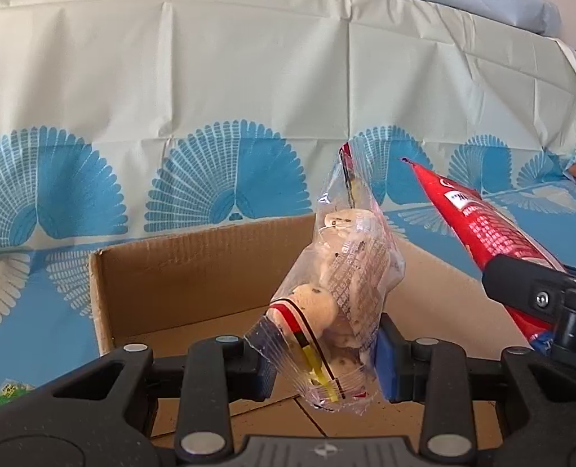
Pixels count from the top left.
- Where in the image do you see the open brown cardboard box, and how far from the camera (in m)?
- (184,273), 0.397 m
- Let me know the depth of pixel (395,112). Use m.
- It's about 0.757 m away.
